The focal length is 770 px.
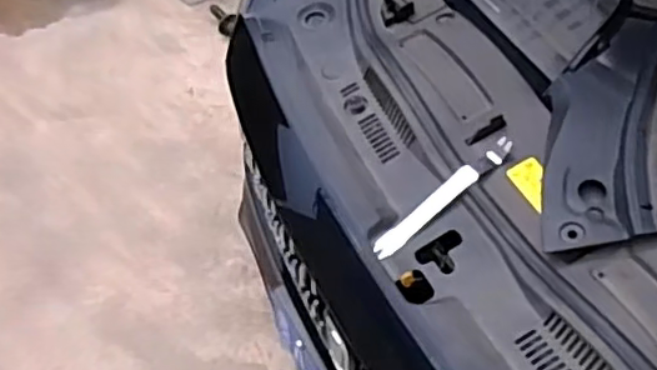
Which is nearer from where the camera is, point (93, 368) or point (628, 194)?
point (628, 194)

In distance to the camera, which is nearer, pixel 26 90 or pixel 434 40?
pixel 434 40

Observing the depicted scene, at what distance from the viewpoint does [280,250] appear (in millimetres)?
1249

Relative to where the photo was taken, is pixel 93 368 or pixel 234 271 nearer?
pixel 93 368

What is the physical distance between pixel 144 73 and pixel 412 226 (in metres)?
1.487

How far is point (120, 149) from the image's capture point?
209.7cm

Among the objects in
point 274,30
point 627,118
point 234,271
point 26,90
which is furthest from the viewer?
point 26,90

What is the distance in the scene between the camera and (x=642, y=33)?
1.072m

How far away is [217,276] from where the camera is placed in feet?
6.115

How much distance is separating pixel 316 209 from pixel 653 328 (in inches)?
17.71

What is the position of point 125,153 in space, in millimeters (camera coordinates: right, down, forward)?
(-547, -86, 2093)

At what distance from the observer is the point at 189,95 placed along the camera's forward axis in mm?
2233

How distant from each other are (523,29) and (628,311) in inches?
19.02

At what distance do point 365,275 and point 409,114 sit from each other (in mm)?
249

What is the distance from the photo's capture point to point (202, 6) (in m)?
2.449

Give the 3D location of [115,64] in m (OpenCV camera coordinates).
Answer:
(-0.636, -0.361, 2.314)

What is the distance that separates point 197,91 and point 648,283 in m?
1.594

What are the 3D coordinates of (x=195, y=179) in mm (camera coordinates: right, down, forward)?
(-351, -15, 2045)

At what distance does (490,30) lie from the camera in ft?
3.873

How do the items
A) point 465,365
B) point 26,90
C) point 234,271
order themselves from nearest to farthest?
1. point 465,365
2. point 234,271
3. point 26,90

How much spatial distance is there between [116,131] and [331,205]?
125.6 centimetres

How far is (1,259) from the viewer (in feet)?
6.074

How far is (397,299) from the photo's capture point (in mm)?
955
